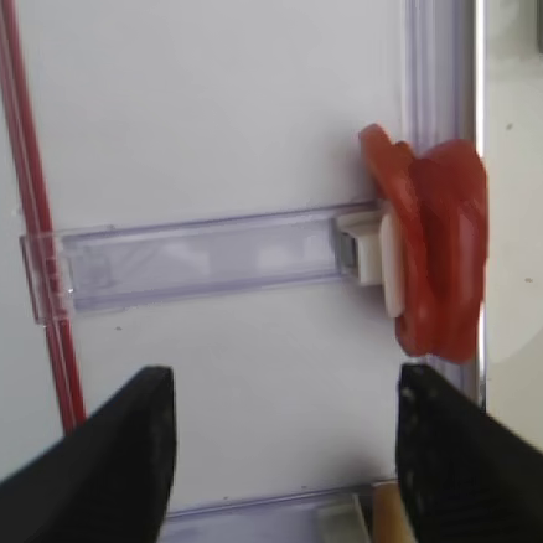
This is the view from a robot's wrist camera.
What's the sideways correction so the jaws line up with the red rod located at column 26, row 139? 10.5 centimeters left
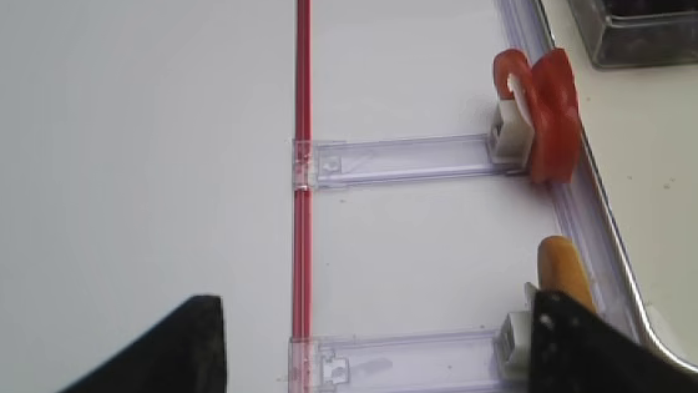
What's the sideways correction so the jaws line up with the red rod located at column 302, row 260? 4.3 centimeters left
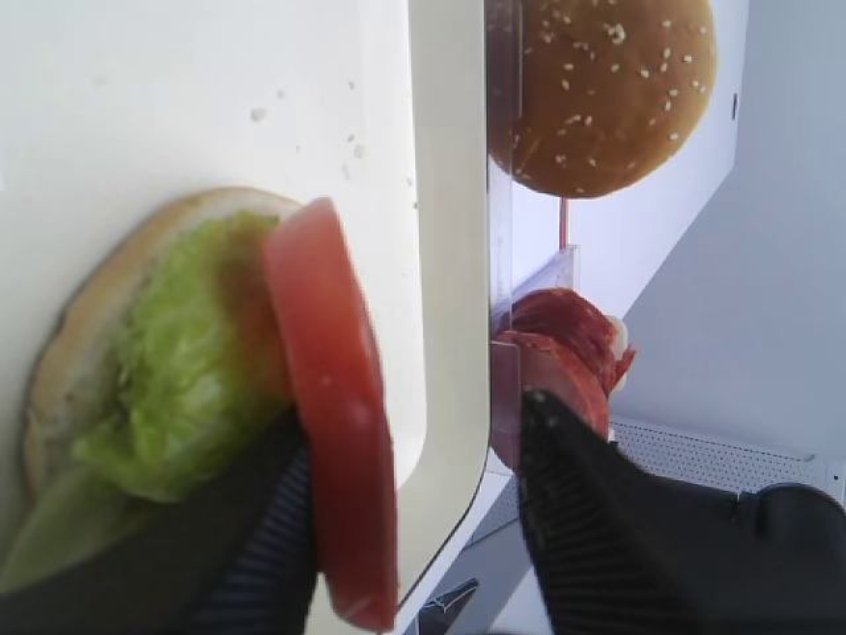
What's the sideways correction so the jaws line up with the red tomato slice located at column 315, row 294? 1.9 centimeters left
